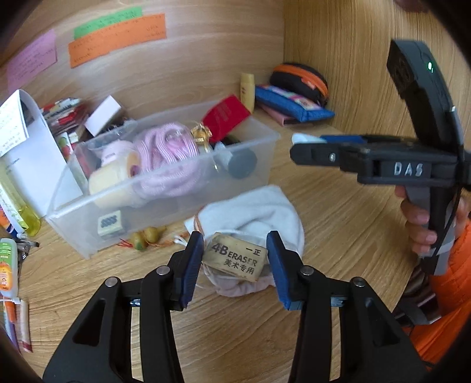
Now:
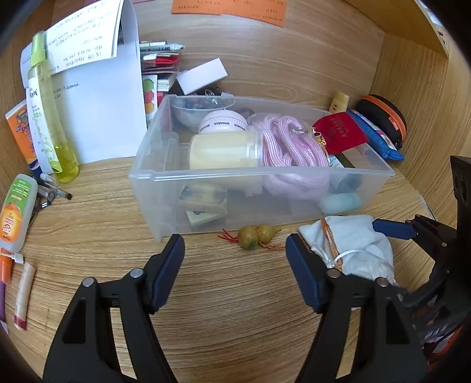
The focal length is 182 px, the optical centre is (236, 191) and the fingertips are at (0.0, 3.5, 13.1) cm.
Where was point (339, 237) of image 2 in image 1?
[206, 224]
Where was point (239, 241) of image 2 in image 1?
[133, 246]
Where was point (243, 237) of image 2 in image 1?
[133, 242]
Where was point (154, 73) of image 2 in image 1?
[64, 131]
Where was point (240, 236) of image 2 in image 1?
[132, 241]
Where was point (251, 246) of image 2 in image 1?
[140, 248]
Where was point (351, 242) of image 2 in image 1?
[216, 226]
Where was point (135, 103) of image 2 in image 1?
[57, 159]
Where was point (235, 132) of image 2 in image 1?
[116, 159]
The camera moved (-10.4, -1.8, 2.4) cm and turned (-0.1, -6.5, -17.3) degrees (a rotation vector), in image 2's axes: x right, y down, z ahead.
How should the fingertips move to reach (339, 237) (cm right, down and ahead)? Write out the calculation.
Match in image 1: (206, 224)
Lens distortion: too large to triangulate
Depth by eye ≈ 13.4 cm
Right of the camera ≈ 8.9 cm
Down from the camera ≈ 4.0 cm
From the fingertips = (right, down, depth) - fingertips = (8.9, 4.0, 13.4) - (0.0, 3.5, 13.1) = (8.9, 0.5, 0.3) cm
Between the fingers? no
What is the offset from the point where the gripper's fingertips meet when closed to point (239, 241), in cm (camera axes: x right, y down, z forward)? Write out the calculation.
Match in image 1: (133, 246)
Lens distortion: too large to triangulate
Depth by eye ≈ 15.0 cm
Right of the camera = (x - centre x) * depth / focal length = (239 - 236) * 15.0 / 182 = 0.2 cm
Down from the camera = (y - centre y) * depth / focal length = (241 - 191) * 15.0 / 182 = 4.1 cm
From the fingertips = (right, down, depth) - fingertips = (0.2, 4.1, 15.0) - (0.0, 3.5, 13.1) = (0.2, 0.6, 1.9) cm
Between the fingers? no
